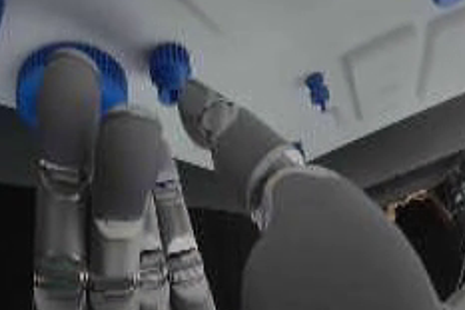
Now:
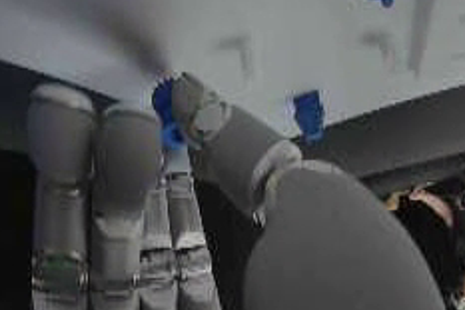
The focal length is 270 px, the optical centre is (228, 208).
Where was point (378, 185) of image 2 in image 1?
[374, 196]
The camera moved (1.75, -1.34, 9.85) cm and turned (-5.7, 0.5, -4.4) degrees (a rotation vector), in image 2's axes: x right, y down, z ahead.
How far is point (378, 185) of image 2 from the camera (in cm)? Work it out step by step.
In image 1: (374, 196)
Lens distortion: too large to triangulate
Depth by eye ≈ 113.5 cm
